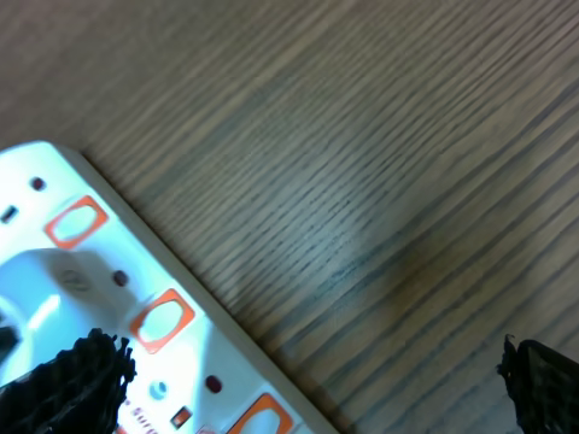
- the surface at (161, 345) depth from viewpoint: 15.1 centimeters.
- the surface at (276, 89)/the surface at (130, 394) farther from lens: The surface at (276, 89).
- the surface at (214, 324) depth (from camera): 15.3 centimeters.
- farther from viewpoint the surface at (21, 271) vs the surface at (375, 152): The surface at (375, 152).
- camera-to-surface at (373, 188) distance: 16.4 centimeters.
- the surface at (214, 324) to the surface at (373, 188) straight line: 8.4 centimeters.
